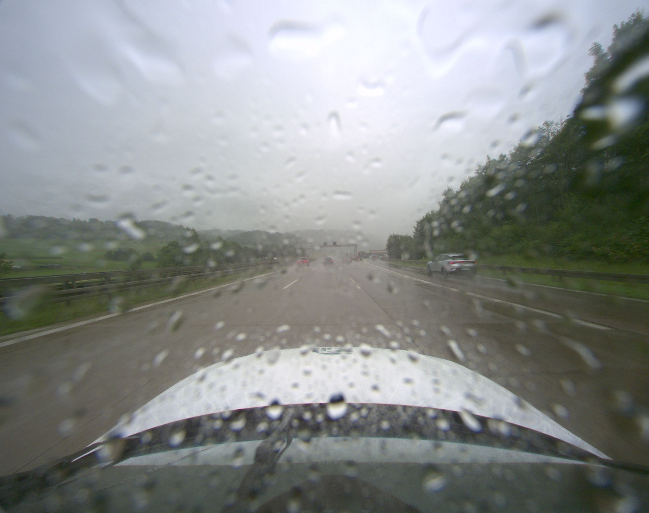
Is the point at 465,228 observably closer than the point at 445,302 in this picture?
No

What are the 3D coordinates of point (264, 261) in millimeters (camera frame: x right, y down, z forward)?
(-8594, 893, 32523)

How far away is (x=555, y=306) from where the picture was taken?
6.96m

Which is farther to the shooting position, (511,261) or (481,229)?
(481,229)

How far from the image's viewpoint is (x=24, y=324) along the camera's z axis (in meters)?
5.75

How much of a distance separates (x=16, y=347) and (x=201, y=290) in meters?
8.00

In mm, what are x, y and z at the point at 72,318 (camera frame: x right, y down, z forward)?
(-7046, 1731, 6661)

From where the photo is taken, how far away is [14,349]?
4.60 meters

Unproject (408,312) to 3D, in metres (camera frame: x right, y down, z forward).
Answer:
(2.15, 1.55, 6.59)

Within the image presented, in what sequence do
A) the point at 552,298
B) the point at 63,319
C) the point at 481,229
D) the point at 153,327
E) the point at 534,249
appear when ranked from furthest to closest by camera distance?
the point at 481,229, the point at 534,249, the point at 552,298, the point at 63,319, the point at 153,327

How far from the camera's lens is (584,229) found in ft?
51.7

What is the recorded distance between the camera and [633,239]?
12605mm

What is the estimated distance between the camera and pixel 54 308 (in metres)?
6.81

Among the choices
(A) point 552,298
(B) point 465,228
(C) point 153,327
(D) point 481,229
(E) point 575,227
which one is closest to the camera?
(C) point 153,327

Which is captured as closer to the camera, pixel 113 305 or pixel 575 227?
pixel 113 305

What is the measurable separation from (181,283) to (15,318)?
642cm

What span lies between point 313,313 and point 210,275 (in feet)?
36.4

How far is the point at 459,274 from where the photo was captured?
549 inches

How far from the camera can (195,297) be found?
36.0ft

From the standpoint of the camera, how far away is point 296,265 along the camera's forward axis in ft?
119

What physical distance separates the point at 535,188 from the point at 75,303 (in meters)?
39.7

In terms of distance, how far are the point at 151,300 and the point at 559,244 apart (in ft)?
78.7

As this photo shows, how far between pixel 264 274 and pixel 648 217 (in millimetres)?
27038
